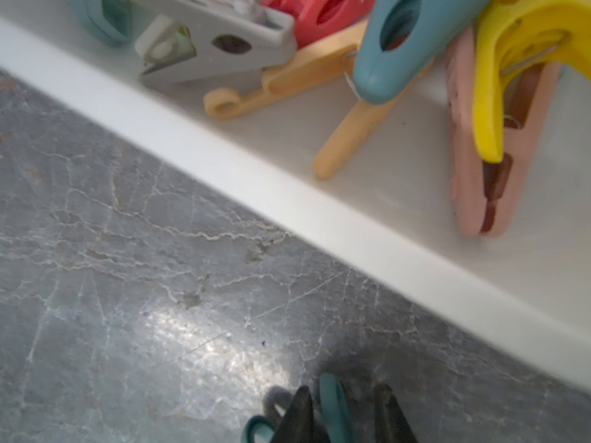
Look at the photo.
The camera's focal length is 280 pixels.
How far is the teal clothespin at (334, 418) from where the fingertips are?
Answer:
0.4 centimetres away.
